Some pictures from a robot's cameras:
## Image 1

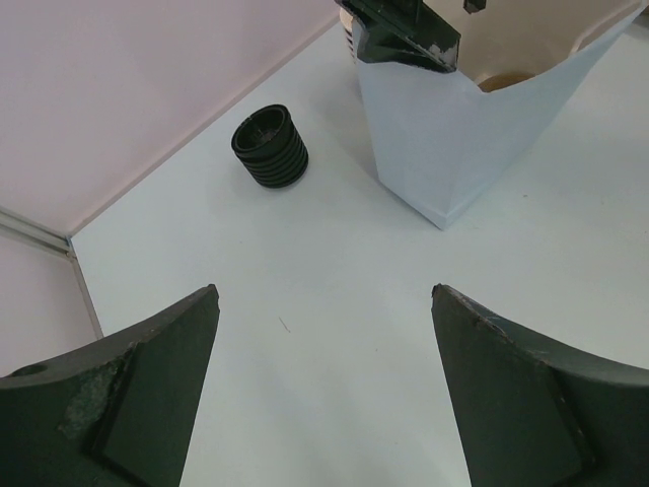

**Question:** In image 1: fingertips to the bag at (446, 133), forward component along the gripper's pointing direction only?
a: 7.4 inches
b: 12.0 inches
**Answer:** a: 7.4 inches

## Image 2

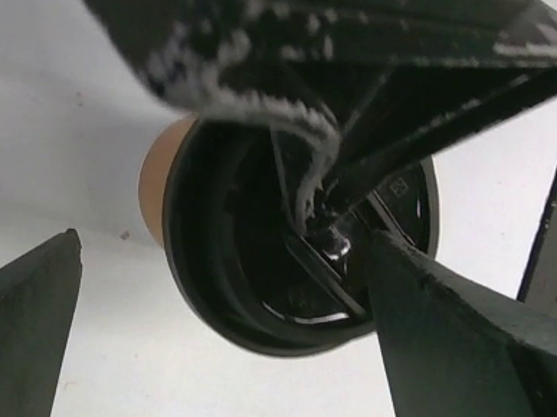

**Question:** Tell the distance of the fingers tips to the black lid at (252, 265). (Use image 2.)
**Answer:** 0.4 inches

